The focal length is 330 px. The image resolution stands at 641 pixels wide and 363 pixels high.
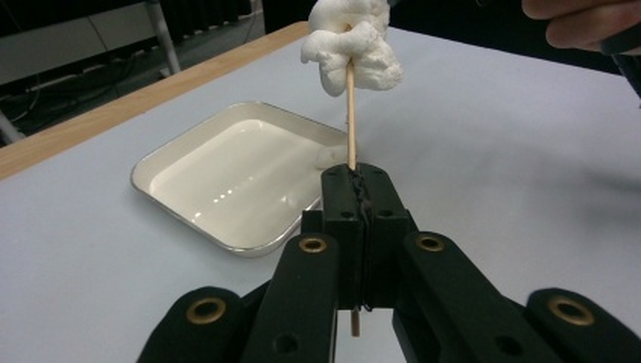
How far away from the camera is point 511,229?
24.2 cm

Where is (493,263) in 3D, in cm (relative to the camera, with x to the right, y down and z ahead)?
(11.7, 5.6, 22.2)

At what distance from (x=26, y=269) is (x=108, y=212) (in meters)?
0.061

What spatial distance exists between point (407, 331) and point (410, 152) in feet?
0.834

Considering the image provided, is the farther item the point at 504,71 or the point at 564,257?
the point at 504,71

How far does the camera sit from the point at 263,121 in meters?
0.346

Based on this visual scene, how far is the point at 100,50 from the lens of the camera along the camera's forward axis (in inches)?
59.10

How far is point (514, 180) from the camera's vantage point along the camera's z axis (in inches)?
11.03

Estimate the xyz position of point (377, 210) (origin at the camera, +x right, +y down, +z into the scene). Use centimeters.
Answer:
(1.4, 0.7, 8.0)

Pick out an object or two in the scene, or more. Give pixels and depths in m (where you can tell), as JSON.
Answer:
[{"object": "white tray", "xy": [227, 177], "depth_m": 0.286}, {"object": "wooden skewer", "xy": [349, 120]}]

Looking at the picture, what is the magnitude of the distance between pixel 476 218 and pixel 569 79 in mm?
293

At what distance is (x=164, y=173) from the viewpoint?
289 millimetres

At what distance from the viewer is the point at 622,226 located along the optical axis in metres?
0.244

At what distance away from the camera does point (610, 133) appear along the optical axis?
0.326m

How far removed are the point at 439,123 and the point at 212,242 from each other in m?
0.253

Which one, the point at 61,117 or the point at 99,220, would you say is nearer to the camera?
the point at 99,220

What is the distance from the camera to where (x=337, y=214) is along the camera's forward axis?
0.082 metres

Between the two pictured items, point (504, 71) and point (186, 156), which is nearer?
point (186, 156)
